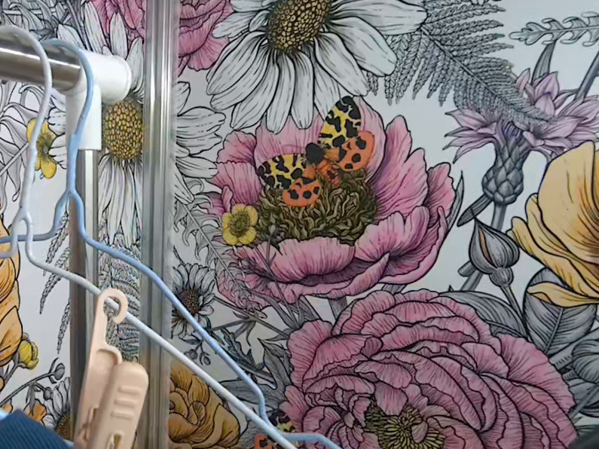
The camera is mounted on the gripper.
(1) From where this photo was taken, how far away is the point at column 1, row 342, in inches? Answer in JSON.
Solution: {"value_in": 19.5}
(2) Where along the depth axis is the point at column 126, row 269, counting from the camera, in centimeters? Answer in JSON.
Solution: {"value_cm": 75.2}
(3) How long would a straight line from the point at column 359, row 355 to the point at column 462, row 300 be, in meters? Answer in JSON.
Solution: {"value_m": 0.142}
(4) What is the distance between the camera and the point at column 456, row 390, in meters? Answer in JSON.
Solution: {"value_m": 0.744}
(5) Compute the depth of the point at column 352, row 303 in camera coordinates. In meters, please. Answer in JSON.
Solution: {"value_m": 0.763}
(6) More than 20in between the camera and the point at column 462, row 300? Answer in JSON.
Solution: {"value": true}
